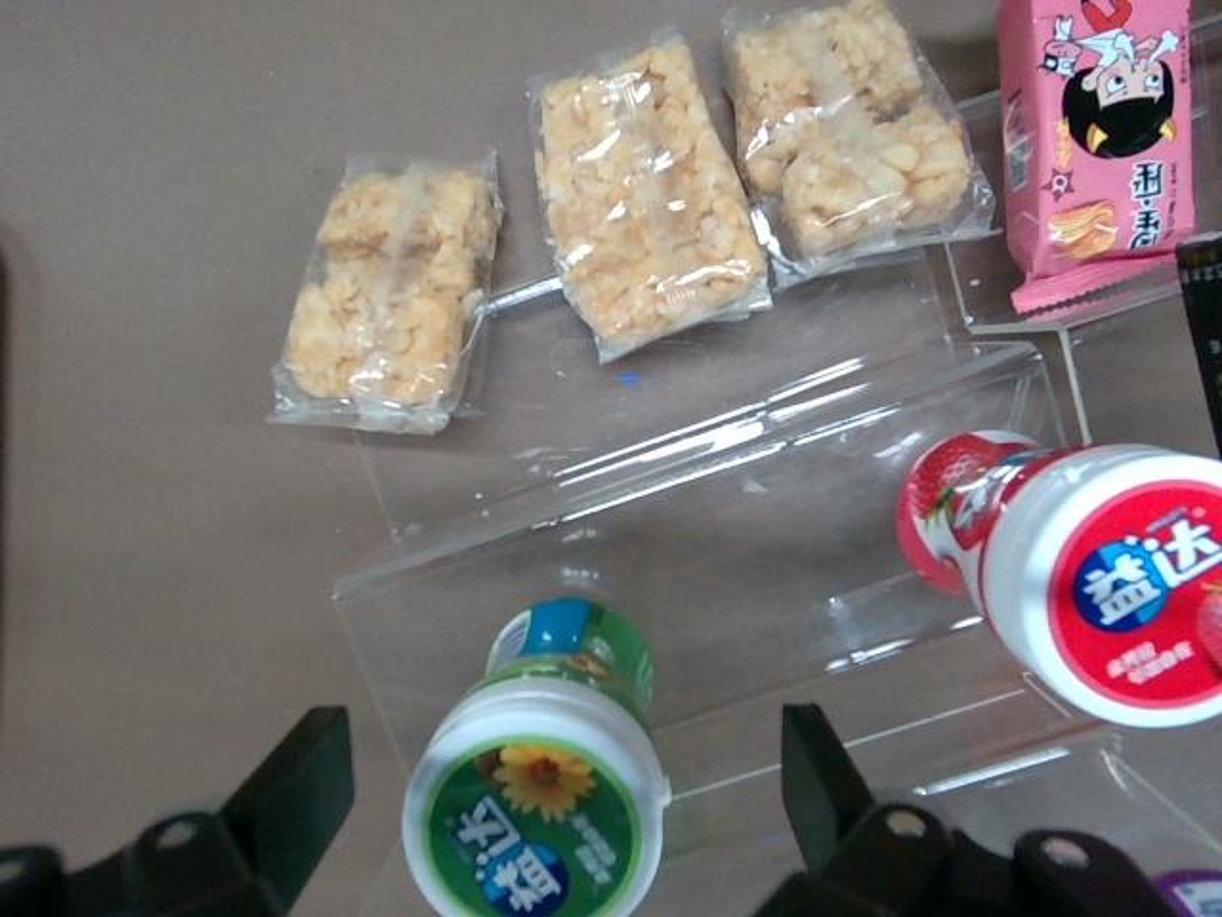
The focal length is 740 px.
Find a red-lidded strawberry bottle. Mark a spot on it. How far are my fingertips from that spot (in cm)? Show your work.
Where the fingertips would meet: at (573, 712), depth ≈ 15.5 cm
Red-lidded strawberry bottle: at (1083, 549), depth ≈ 14.0 cm
Forward = object depth - fingertip depth = 14.0 - 15.5 = -1.5 cm
Right of the fingertips ≈ 9.8 cm
Down from the fingertips ≈ -3.6 cm
Distance = sqrt(forward^2 + right^2 + down^2) = sqrt((-1.5)^2 + 9.8^2 + (-3.6)^2) = 10.5 cm
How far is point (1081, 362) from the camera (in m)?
0.300
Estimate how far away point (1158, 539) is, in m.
0.138
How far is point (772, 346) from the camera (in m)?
0.303
